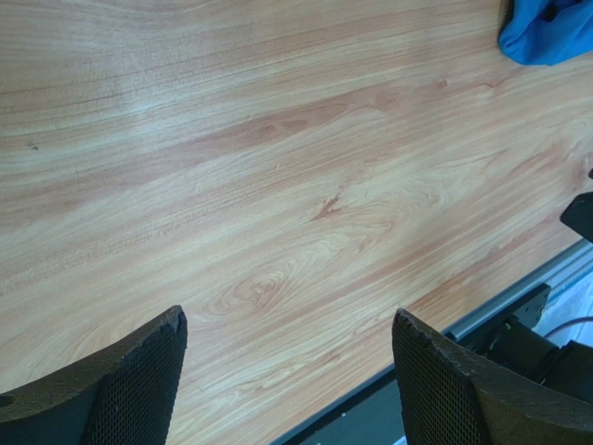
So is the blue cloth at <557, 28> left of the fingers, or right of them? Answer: right
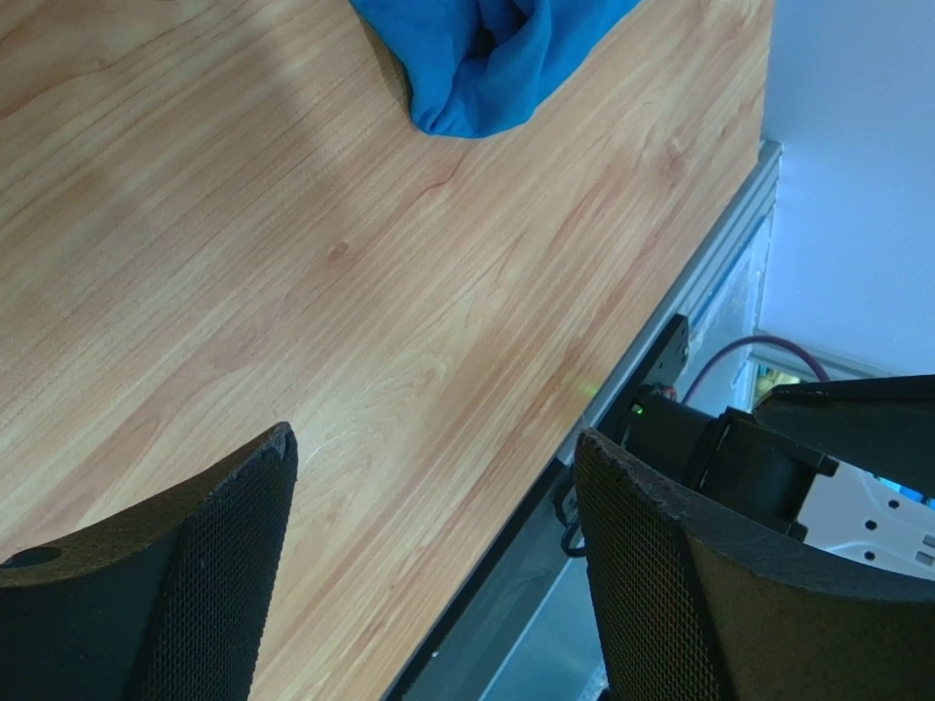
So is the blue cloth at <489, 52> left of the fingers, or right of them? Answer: right
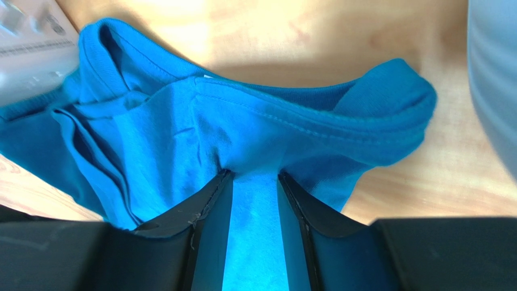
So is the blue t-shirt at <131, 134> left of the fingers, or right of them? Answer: left
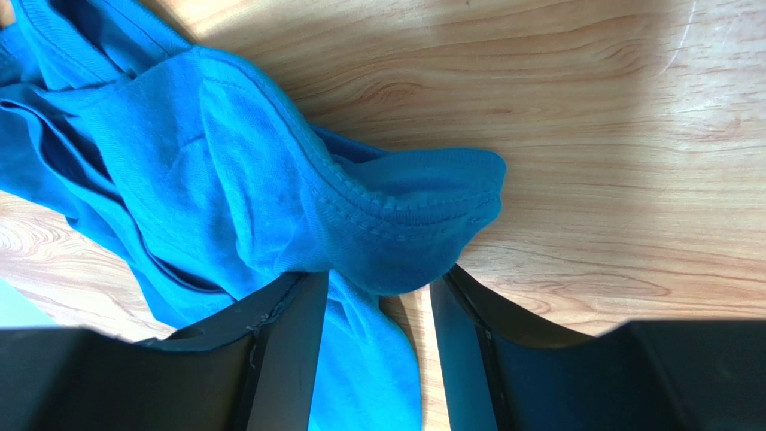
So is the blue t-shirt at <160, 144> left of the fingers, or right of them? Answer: left
